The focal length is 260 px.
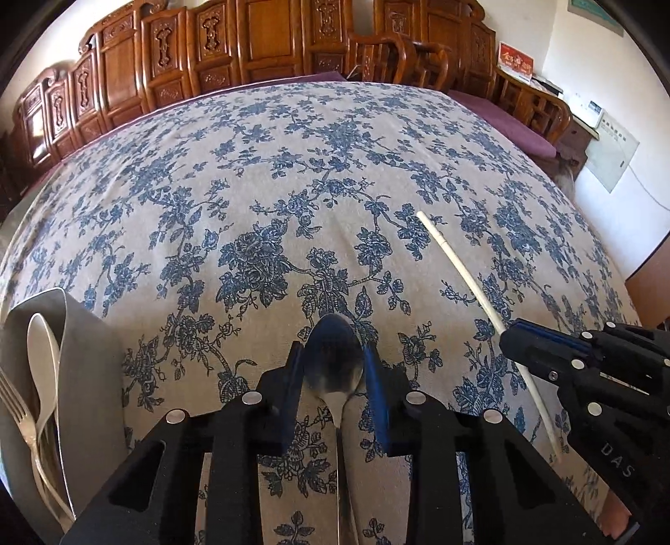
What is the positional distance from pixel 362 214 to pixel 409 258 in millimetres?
50

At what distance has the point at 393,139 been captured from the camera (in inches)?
10.47

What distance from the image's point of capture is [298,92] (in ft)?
1.21

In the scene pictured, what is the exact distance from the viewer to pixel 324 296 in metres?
0.15

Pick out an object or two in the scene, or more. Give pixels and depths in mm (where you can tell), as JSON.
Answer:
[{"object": "white spoon", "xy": [42, 356]}, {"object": "metal spoon", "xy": [333, 356], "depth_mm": 124}, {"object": "grey utensil holder", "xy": [80, 356]}, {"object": "fork", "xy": [17, 403]}, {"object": "blue-flowered tablecloth", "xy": [293, 176], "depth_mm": 212}]

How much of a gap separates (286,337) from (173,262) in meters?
0.10

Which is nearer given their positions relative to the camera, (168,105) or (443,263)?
(443,263)

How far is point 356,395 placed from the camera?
4.74 inches

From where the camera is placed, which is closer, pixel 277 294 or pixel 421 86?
pixel 277 294

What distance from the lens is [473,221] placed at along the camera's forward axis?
195mm

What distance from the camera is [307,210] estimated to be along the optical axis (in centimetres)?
18.8

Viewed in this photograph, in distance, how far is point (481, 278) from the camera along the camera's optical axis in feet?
0.53

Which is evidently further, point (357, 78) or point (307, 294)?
point (357, 78)

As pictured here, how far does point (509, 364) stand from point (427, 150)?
243mm

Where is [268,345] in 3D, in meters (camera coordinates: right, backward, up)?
(-0.036, -0.133, -0.032)

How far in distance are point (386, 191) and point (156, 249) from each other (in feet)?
0.64

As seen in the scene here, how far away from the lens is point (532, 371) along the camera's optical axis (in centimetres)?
9.6

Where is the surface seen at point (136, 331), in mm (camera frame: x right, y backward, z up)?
(-129, -129, -30)
